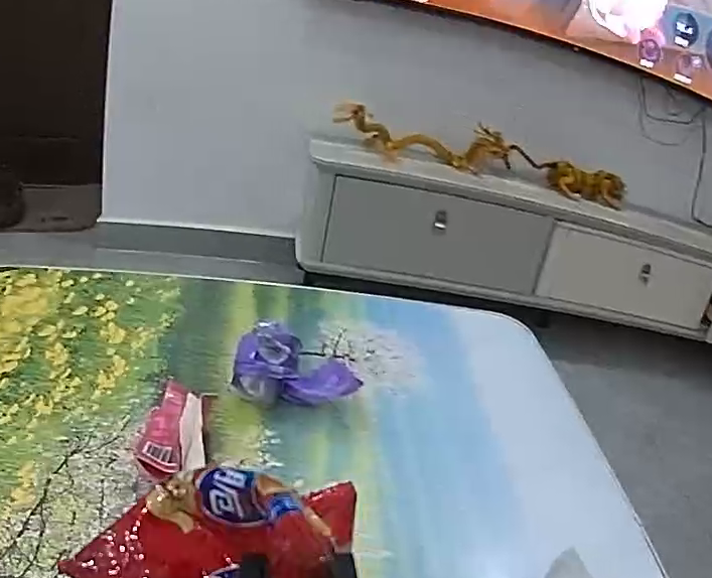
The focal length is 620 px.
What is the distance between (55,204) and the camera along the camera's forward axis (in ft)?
6.695

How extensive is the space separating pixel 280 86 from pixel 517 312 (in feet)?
3.112

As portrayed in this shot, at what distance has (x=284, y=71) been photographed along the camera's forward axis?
63.54 inches

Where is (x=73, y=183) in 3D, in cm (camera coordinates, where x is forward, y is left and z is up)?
(224.5, 109.4, 45.3)

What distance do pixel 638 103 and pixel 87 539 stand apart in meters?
1.890

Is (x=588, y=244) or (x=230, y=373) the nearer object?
(x=230, y=373)

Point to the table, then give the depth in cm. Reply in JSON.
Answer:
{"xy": [509, 436], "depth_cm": 45.3}

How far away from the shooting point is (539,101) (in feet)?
5.536

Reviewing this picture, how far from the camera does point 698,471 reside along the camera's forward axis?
1.281 m

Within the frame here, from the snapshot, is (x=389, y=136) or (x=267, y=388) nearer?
(x=267, y=388)

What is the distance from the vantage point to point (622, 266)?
162.7 centimetres

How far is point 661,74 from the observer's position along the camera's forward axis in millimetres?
1605

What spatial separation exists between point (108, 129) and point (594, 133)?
1414 mm

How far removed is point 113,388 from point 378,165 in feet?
3.766

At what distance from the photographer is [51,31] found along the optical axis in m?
2.007

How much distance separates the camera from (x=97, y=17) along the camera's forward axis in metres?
2.007

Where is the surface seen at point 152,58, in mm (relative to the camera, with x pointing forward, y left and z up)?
(1571, 538, 658)

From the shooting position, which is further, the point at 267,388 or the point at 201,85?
the point at 201,85
